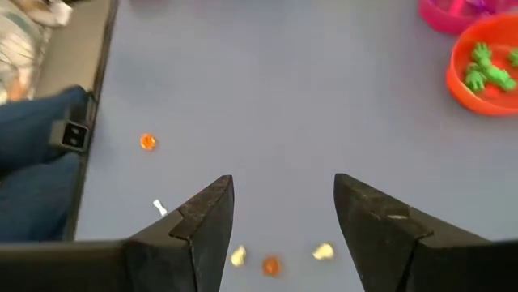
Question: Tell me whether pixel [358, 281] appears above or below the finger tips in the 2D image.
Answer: Pixel [358, 281] appears below the finger tips in the 2D image.

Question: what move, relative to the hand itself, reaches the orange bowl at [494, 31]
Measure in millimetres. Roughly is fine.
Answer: The move is 274mm right, 71mm up and 246mm forward.

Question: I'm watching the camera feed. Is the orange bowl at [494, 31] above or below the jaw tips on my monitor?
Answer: The orange bowl at [494, 31] appears above the jaw tips in the picture.

